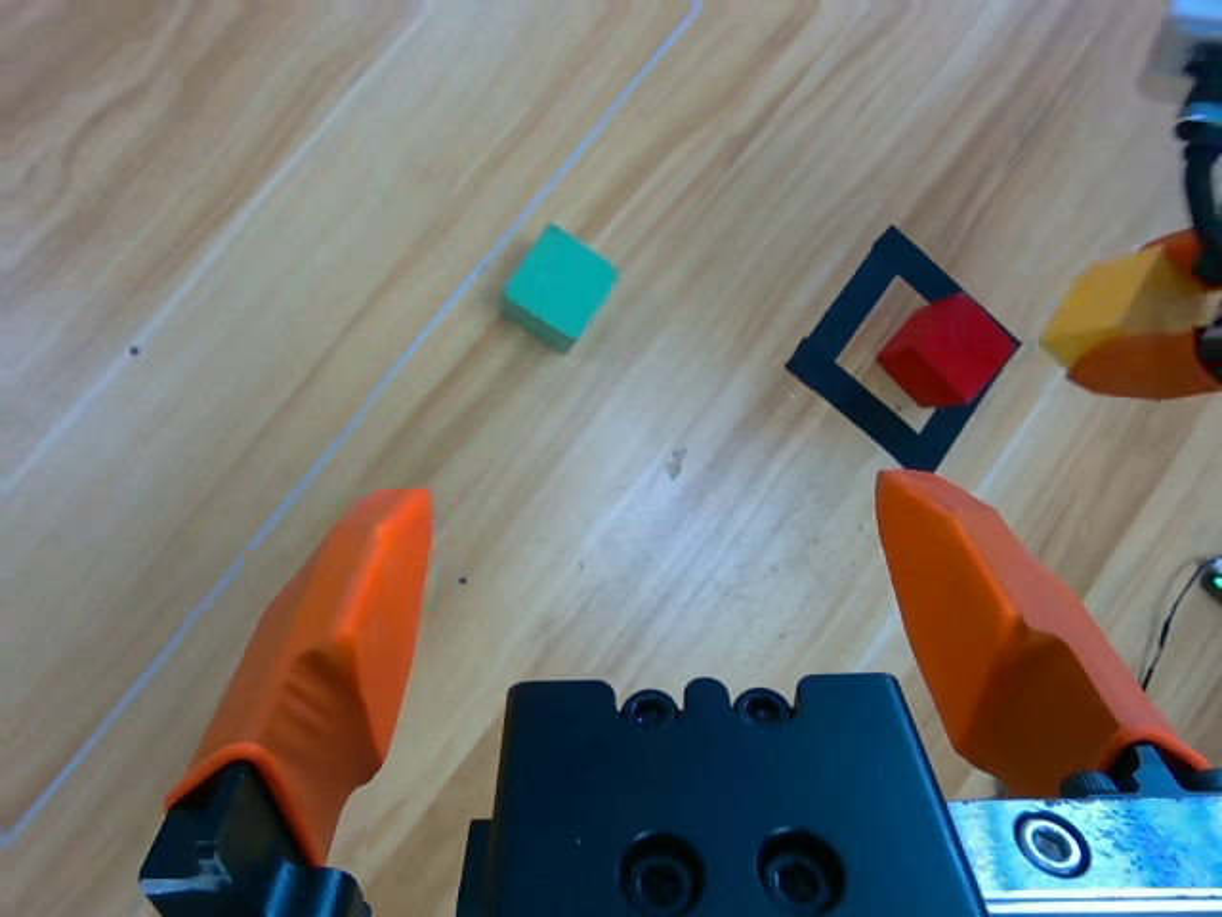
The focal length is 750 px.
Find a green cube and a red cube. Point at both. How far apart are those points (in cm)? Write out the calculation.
Green cube: pixel (560, 287), depth ≈ 34.0 cm
Red cube: pixel (942, 352), depth ≈ 37.1 cm
Gap in the image plane ≈ 18.9 cm
Depth gap = 37.1 − 34.0 = 3.1 cm
Distance = √(gap in the image plane² + depth gap²) = √(18.9² + 3.1²) = 19.2 cm
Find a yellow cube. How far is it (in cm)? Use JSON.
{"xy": [1127, 310], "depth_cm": 29.2}
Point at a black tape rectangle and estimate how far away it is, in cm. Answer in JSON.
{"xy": [835, 329], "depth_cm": 40.6}
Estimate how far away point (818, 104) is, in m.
0.407
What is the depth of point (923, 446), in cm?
41.3
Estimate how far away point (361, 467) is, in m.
0.363
